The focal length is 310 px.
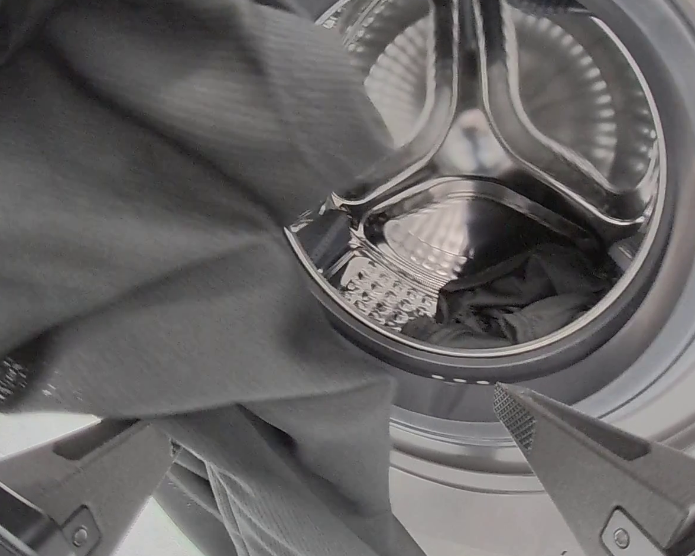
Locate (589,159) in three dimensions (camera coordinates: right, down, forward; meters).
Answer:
(0.301, -0.136, 0.300)

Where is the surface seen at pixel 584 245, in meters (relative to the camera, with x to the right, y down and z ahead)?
(0.320, -0.034, 0.353)

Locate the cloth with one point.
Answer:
[131,229]

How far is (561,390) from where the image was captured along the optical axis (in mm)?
172

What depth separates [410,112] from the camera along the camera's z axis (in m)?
0.37

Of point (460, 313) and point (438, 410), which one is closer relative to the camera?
point (438, 410)

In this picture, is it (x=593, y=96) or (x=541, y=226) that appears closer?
(x=593, y=96)

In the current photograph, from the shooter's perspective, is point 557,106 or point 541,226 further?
point 541,226

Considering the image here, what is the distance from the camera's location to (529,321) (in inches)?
10.07

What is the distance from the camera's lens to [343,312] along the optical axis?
31.1 centimetres

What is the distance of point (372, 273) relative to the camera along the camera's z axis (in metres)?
0.51

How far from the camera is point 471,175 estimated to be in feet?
1.22

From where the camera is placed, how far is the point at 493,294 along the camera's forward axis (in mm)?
363

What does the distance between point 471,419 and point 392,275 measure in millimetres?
322

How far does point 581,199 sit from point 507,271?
13.7 centimetres

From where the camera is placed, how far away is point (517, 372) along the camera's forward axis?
8.89 inches

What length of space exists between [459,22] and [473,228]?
0.28 m

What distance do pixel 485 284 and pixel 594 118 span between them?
0.821ft
